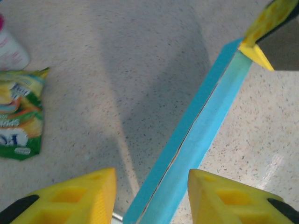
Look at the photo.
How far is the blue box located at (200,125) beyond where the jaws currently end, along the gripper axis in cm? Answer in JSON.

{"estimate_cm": 7.7}

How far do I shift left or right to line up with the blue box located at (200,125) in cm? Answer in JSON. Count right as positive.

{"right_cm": 4.5}

